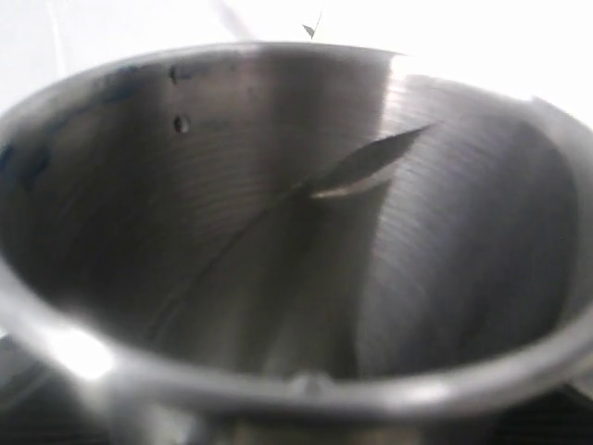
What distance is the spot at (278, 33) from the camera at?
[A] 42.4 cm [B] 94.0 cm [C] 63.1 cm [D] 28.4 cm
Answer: [C]
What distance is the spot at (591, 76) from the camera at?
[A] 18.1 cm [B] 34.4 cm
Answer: [B]
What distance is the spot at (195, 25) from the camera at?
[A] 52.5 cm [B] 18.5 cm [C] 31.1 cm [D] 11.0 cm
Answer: [A]
